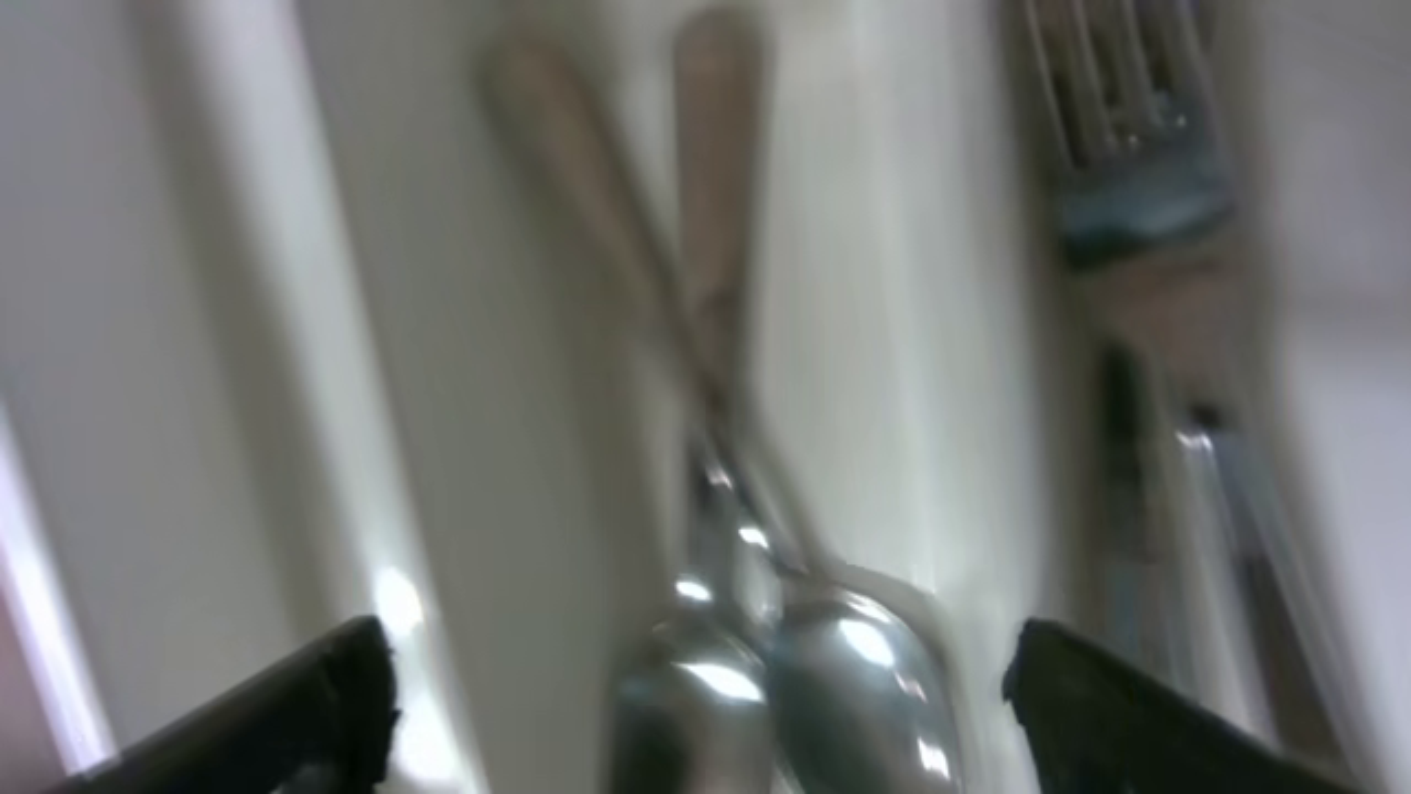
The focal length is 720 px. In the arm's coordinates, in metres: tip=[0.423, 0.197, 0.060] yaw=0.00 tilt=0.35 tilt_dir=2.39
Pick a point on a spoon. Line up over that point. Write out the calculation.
Spoon: pixel (693, 731)
Spot straight below the gripper: (779, 495)
Gap right in the picture ≈ -0.018 m
Gap up in the picture ≈ -0.057 m
Picture right, in the arm's axes = (cos(yaw), sin(yaw)) = (cos(0.00), sin(0.00)) = (1.000, 0.000)
Picture up, in the arm's axes = (-sin(yaw), cos(yaw)) = (0.000, 1.000)
Move = gap right × picture right + gap up × picture up = -0.018 × (1.000, 0.000) + (-0.057) × (0.000, 1.000) = (-0.018, -0.057) m
Goal = tip + move = (0.423, 0.197) + (-0.018, -0.057) = (0.405, 0.140) m
Distance to move = √((-0.018)² + (-0.057)²) = 0.060 m
Lined up before moving (within 0.02 m)? 0.060 ≥ 0.02, so no
